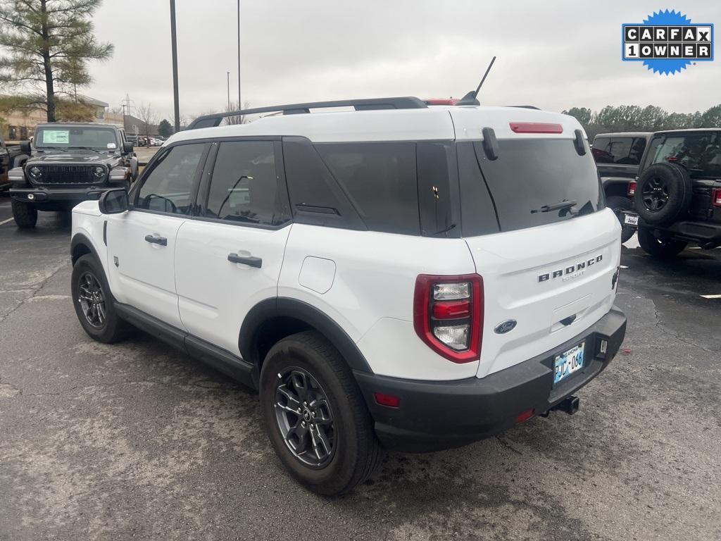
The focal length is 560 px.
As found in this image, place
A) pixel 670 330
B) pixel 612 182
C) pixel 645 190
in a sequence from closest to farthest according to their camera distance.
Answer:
pixel 670 330
pixel 645 190
pixel 612 182

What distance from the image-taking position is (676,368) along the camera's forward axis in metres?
4.41

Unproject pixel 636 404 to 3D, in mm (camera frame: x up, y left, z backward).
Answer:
(-901, -1851, -3787)

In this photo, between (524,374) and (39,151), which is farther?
(39,151)

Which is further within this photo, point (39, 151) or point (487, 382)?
point (39, 151)

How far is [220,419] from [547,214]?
2.31 meters

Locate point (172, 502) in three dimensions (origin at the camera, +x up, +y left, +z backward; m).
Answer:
(-1.12, 0.91, -2.72)

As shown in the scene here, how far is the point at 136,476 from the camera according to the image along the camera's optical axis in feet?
9.59

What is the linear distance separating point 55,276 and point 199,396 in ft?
13.9

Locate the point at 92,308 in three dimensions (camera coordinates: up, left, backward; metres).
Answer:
(-0.32, 2.25, -4.74)

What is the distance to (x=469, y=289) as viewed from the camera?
86.3 inches

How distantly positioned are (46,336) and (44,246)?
4737 mm

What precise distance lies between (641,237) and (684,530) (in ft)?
22.3

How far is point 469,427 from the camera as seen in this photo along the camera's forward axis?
2.32 metres

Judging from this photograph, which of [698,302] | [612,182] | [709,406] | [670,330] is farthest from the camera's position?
[612,182]

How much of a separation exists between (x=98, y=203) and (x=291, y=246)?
8.04 ft

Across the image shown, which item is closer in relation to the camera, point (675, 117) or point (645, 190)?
point (645, 190)

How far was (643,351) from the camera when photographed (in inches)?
187

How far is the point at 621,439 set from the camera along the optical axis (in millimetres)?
3342

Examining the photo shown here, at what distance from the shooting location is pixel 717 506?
8.89ft

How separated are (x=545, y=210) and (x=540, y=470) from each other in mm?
1405

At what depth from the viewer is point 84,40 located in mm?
23719

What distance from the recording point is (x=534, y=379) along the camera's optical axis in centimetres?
241
